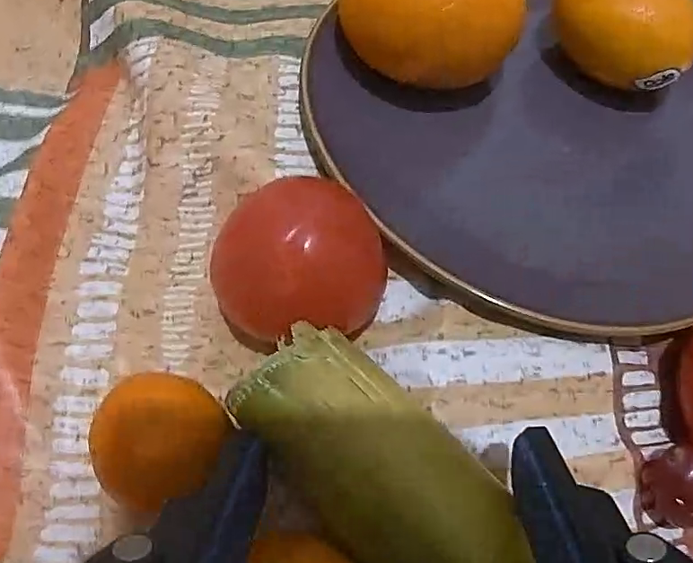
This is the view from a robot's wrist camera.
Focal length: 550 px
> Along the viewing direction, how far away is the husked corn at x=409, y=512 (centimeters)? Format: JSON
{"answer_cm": 10.2}
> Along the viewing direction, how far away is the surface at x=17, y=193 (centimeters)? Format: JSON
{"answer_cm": 16.4}
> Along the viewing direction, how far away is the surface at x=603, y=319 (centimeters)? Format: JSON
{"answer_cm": 14.7}
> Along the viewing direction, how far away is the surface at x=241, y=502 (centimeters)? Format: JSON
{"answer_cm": 9.5}
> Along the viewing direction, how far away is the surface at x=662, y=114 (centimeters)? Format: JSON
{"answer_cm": 19.8}
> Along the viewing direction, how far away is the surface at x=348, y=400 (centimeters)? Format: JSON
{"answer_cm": 11.2}
